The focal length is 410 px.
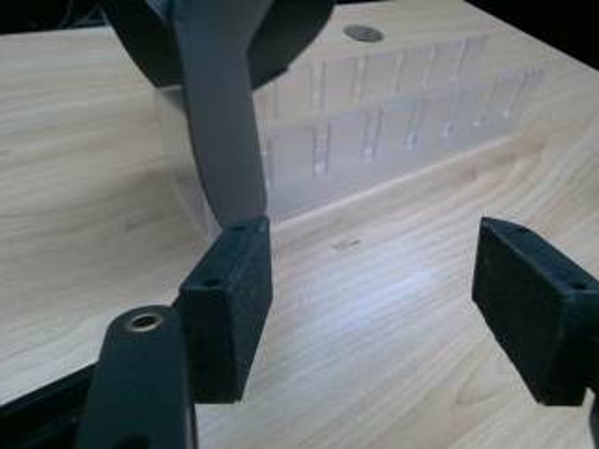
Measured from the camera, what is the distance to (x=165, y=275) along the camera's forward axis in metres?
0.258

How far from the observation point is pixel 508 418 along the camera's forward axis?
8.02 inches

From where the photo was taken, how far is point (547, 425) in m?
0.202

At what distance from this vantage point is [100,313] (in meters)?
0.236

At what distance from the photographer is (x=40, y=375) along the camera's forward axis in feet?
0.676
